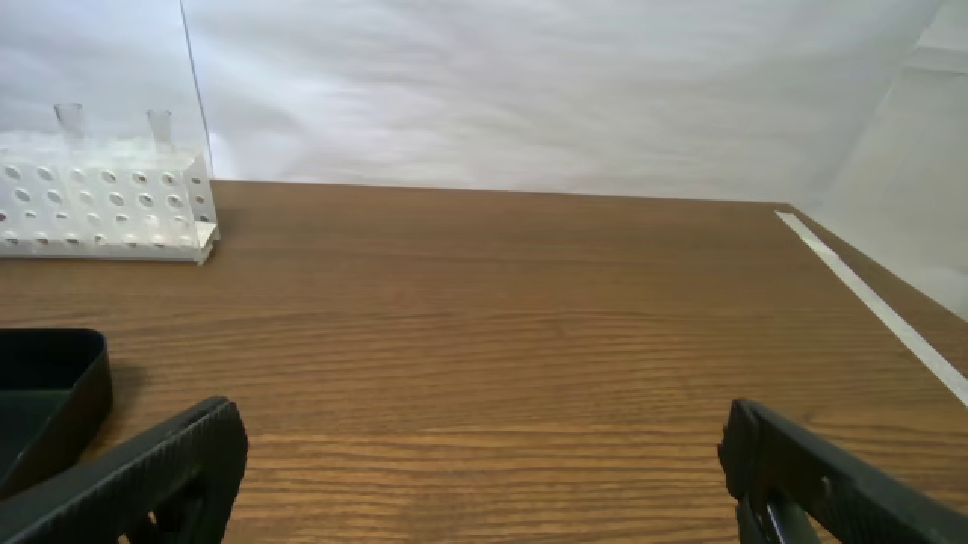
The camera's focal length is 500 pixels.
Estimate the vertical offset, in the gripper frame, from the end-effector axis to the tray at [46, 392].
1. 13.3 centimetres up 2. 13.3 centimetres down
2

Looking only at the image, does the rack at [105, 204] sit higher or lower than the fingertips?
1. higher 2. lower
1

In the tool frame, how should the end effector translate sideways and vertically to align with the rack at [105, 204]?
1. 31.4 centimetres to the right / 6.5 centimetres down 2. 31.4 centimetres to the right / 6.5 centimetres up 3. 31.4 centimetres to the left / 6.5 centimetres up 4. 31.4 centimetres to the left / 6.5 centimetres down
4

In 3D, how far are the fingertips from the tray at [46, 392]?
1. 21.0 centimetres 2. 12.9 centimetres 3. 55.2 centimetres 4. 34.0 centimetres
4

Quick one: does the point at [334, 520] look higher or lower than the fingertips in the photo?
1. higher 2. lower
2

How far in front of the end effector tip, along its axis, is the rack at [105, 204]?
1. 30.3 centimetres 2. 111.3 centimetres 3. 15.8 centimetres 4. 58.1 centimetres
1

